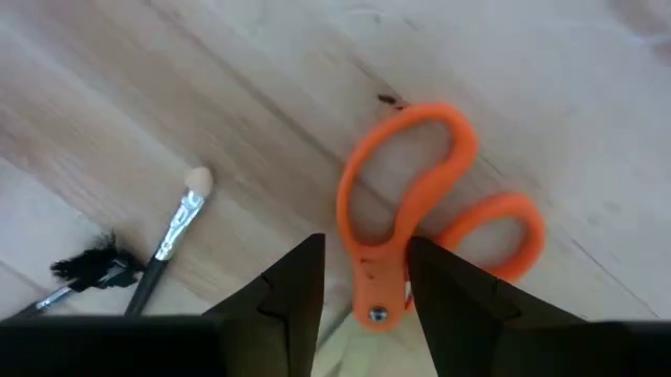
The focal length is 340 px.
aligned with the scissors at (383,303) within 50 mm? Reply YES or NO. YES.
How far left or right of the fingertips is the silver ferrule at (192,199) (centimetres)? Approximately 5.9 cm to the left.
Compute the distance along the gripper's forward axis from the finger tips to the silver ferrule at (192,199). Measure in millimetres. Looks like 11 mm.
